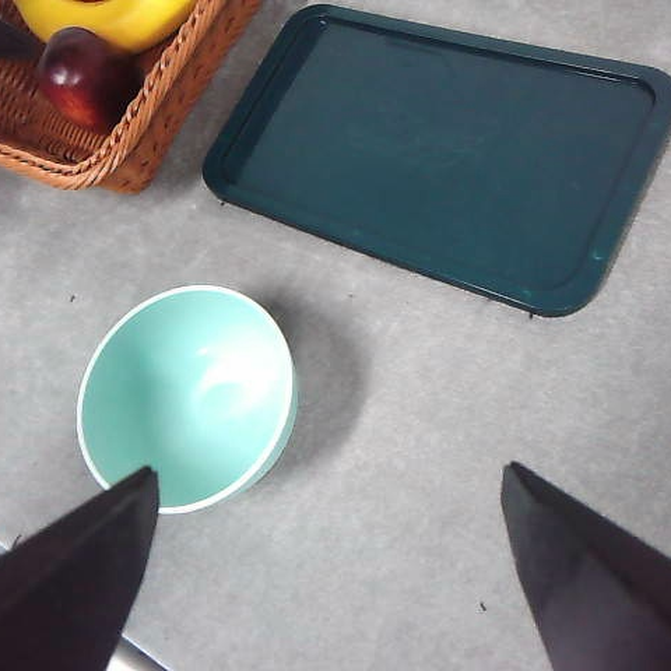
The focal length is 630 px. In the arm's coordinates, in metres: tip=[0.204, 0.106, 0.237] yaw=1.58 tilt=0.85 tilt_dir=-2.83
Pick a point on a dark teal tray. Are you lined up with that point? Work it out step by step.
Dark teal tray: pixel (445, 147)
Spot straight below the gripper: (465, 570)
Gap right in the picture ≈ 0.008 m, after correcting for the viewing angle (in raw pixels, the point is left of the landing spot)
Gap up in the picture ≈ 0.243 m
Picture right, in the arm's axes = (cos(yaw), sin(yaw)) = (cos(1.58), sin(1.58)) = (-0.009, 1.000)
Picture up, in the arm's axes = (-sin(yaw), cos(yaw)) = (-1.000, -0.009)
Move = gap right × picture right + gap up × picture up = 0.008 × (-0.009, 1.000) + 0.243 × (-1.000, -0.009) = (-0.243, 0.006) m
New position = tip + move = (0.204, 0.106) + (-0.243, 0.006) = (-0.039, 0.112) m
Length of the move = √((-0.243)² + 0.006²) = 0.243 m
Lined up (within 0.02 m)? 0.243 ≥ 0.02, so no
